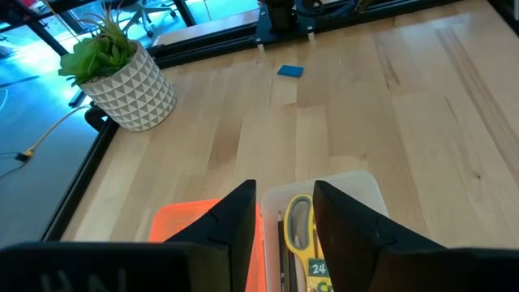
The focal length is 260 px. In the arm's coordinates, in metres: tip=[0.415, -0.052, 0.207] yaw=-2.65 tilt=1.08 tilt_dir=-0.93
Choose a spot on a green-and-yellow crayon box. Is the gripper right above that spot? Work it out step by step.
Green-and-yellow crayon box: pixel (318, 275)
Where the gripper would land: below the image
Error right in the image ≈ -0.005 m
Error up in the image ≈ 0.012 m
Image right, in the arm's axes = (cos(yaw), sin(yaw)) = (cos(-2.65), sin(-2.65)) = (-0.882, -0.472)
Image up, in the arm's axes = (-sin(yaw), cos(yaw)) = (0.472, -0.882)
Move = error right · image right + error up · image up = -0.005 · (-0.882, -0.472) + 0.012 · (0.472, -0.882) = (0.010, -0.008) m
Target = tip + move = (0.415, -0.052) + (0.010, -0.008) = (0.425, -0.060) m
Length of the move = √(0.010² + (-0.008)²) = 0.013 m
Lined up (within 0.02 m)? 0.013 < 0.02, so yes
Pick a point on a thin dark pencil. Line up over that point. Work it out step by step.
Thin dark pencil: pixel (281, 243)
Where the gripper would land: below the image
Error right in the image ≈ -0.044 m
Error up in the image ≈ 0.057 m
Image right, in the arm's axes = (cos(yaw), sin(yaw)) = (cos(-2.65), sin(-2.65)) = (-0.882, -0.472)
Image up, in the arm's axes = (-sin(yaw), cos(yaw)) = (0.472, -0.882)
Move = error right · image right + error up · image up = -0.044 · (-0.882, -0.472) + 0.057 · (0.472, -0.882) = (0.066, -0.030) m
Target = tip + move = (0.415, -0.052) + (0.066, -0.030) = (0.481, -0.082) m
Length of the move = √(0.066² + (-0.030)²) = 0.072 m
Already lined up (within 0.02 m)? 0.072 ≥ 0.02, so no
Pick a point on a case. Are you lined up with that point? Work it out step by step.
Case: pixel (361, 185)
Where the gripper would land: below the image
Error right in the image ≈ 0.056 m
Error up in the image ≈ 0.109 m
Image right, in the arm's axes = (cos(yaw), sin(yaw)) = (cos(-2.65), sin(-2.65)) = (-0.882, -0.472)
Image up, in the arm's axes = (-sin(yaw), cos(yaw)) = (0.472, -0.882)
Move = error right · image right + error up · image up = 0.056 · (-0.882, -0.472) + 0.109 · (0.472, -0.882) = (0.002, -0.123) m
Target = tip + move = (0.415, -0.052) + (0.002, -0.123) = (0.417, -0.175) m
Length of the move = √(0.002² + (-0.123)²) = 0.123 m
Lined up (within 0.02 m)? 0.123 ≥ 0.02, so no
